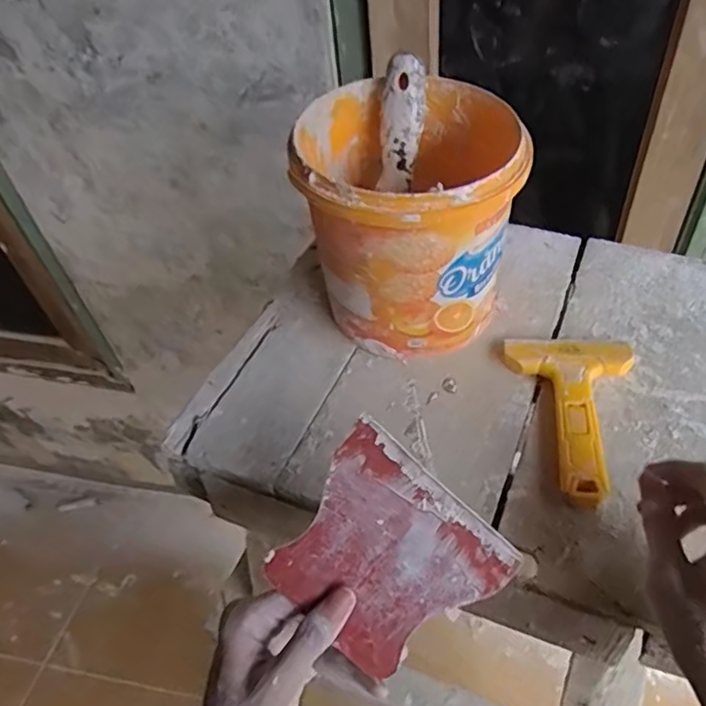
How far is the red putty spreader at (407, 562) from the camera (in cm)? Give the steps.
Edge pixels: (338, 447), (497, 593)
Real size ~ 12.2 cm
Size in pixels = sqrt((497 - 338)**2 + (593 - 447)**2) = 216 px
Focal length ~ 610 px
Distance = focal length * real size / size in pixels = 610 * 12.2 / 216 = 34.5 cm
